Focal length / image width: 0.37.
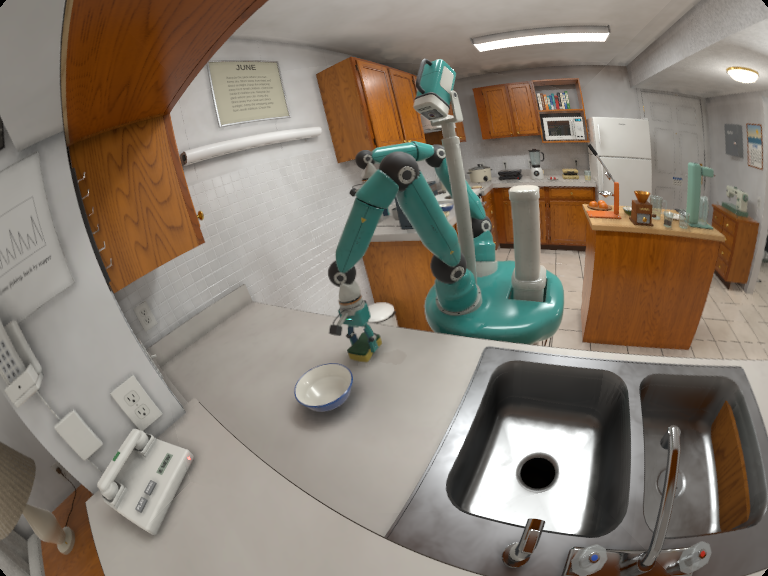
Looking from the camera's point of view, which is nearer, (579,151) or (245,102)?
(245,102)

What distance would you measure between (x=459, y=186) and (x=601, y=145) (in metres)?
2.683

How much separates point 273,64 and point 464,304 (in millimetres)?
1731

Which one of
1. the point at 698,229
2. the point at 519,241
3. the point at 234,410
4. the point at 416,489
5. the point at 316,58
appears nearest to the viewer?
the point at 416,489

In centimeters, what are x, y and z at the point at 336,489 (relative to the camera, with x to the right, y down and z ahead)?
(-9.0, 38.2, 44.5)

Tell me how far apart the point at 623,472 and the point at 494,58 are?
139.00 inches

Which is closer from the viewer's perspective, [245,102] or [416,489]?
[416,489]

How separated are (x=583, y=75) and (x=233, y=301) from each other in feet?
14.202

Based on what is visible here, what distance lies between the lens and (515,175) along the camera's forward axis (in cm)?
312.6

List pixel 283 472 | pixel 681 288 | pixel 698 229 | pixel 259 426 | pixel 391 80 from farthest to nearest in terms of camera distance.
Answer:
1. pixel 391 80
2. pixel 681 288
3. pixel 698 229
4. pixel 259 426
5. pixel 283 472

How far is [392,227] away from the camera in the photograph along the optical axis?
207.4cm

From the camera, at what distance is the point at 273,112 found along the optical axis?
1361 mm

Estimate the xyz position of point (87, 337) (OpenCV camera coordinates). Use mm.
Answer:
(-569, 95, 332)

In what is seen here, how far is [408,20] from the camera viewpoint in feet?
4.361

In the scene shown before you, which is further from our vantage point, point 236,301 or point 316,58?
point 316,58

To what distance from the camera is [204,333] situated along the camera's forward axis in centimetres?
115.7

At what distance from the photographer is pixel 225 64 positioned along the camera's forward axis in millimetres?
1031

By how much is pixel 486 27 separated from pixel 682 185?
10.653 feet

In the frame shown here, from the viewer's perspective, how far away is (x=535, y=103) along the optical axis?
2.579 metres

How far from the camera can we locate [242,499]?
0.319 m

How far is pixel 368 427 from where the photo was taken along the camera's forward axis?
575 mm

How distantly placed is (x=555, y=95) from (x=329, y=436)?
4133mm

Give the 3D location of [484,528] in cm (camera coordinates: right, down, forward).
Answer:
(15.8, 37.8, 31.9)
